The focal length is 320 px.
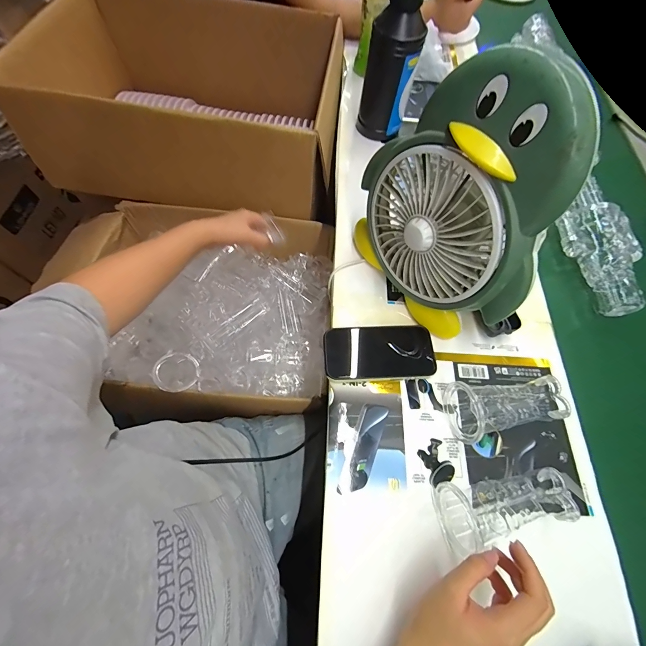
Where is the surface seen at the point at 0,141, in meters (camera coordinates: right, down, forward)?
(-0.948, -0.534, 0.936)

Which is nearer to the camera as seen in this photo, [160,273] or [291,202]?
[160,273]

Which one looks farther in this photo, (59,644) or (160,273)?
(160,273)

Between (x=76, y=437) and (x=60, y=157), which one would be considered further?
(x=60, y=157)

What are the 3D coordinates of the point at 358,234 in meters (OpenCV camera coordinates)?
(0.057, -0.142, 0.509)

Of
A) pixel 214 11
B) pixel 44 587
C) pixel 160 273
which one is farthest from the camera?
pixel 214 11

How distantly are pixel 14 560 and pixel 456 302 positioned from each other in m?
0.416

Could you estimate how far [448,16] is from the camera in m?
0.687

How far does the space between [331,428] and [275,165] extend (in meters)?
0.509

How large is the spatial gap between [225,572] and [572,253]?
647 mm

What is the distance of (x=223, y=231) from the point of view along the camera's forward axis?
493mm

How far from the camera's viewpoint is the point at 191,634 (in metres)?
0.223

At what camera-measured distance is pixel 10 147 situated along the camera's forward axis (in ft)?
3.184

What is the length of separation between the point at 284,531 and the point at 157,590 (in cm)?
32.0

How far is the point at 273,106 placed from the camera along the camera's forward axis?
3.151ft

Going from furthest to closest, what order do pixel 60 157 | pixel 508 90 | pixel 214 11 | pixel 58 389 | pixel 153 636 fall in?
pixel 214 11 > pixel 60 157 > pixel 508 90 > pixel 58 389 > pixel 153 636

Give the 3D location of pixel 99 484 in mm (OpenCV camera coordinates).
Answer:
(-149, 108, 212)

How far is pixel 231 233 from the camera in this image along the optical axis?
504 mm

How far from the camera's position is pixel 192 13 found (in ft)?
2.464

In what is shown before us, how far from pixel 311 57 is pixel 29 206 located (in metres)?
1.026

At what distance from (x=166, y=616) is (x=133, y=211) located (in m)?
0.744

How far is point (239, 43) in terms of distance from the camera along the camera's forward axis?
819 millimetres

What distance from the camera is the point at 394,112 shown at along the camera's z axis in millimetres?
578
